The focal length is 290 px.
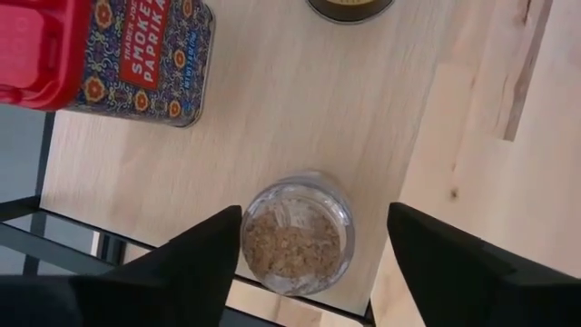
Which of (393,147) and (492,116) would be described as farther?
(492,116)

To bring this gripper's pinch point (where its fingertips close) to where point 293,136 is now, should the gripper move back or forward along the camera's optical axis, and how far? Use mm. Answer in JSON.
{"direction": "forward", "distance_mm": 36}

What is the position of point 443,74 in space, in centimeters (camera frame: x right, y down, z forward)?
(13.8, -8.4, 26.8)

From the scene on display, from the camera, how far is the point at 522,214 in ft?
0.865

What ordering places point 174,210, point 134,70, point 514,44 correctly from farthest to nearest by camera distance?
point 514,44 > point 174,210 > point 134,70

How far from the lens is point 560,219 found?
0.259 metres

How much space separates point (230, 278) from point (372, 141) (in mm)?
89

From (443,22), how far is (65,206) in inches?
8.77

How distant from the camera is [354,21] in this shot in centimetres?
13.7

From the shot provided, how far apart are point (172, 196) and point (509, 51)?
0.300 metres

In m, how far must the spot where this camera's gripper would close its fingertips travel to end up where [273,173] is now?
0.046

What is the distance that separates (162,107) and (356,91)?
3.44 inches

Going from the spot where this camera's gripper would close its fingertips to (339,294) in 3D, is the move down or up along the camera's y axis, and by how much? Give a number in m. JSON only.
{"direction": "down", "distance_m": 0.045}

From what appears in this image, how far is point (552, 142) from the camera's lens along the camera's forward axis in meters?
0.257

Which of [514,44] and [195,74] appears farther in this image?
[514,44]

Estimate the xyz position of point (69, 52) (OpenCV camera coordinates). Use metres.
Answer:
(-0.060, -0.031, 0.078)

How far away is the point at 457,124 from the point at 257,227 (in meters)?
0.247

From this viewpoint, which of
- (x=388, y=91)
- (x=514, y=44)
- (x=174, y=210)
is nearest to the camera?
(x=388, y=91)

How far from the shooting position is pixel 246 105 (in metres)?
0.149

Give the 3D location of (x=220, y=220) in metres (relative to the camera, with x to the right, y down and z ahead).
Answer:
(-0.022, 0.016, 0.089)

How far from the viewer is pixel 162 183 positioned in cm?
15.9

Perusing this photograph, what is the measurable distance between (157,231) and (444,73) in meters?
0.267

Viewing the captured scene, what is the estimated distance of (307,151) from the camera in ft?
0.475

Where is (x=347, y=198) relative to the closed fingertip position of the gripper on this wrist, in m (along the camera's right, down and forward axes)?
(0.016, -0.004, 0.033)

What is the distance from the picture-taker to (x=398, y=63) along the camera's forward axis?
0.445ft

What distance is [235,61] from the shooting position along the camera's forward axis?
148mm

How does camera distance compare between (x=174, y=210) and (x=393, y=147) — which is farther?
(x=174, y=210)
